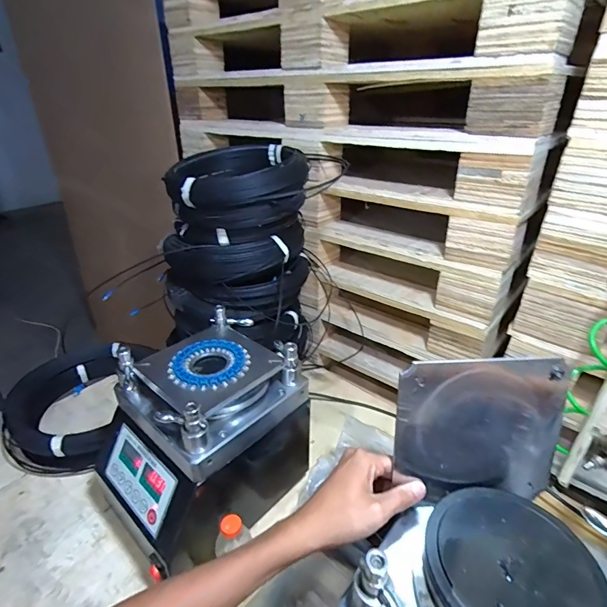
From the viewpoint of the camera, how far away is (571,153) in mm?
611

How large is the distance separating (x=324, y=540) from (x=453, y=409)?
0.580 feet

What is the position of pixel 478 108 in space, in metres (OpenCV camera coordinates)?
(0.302, -0.338, 0.674)

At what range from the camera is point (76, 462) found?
0.736m

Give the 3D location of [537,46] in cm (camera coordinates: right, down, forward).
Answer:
(35.5, -38.9, 59.1)

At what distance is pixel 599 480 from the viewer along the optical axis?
767mm

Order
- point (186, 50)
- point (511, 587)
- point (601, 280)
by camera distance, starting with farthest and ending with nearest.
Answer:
point (186, 50) → point (601, 280) → point (511, 587)

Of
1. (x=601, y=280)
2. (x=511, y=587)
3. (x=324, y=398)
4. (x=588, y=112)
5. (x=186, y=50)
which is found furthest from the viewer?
(x=186, y=50)

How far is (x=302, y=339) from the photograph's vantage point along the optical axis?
1012 mm

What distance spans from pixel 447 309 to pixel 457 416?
48.3 cm

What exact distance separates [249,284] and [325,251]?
29.1 cm

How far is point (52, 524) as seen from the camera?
0.647m

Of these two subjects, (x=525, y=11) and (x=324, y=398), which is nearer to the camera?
(x=525, y=11)

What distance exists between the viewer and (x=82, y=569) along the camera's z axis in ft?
1.940

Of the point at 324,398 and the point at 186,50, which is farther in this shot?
the point at 186,50

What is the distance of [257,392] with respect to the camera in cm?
57.3

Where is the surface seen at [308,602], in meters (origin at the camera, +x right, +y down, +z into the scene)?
(0.007, 0.423, 0.551)

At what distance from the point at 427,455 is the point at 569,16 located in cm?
67.7

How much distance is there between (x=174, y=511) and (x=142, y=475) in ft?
0.262

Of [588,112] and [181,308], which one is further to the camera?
[181,308]

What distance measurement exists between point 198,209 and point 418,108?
75.4 cm

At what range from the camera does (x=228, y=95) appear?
1.205 meters

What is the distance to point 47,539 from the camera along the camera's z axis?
2.060ft
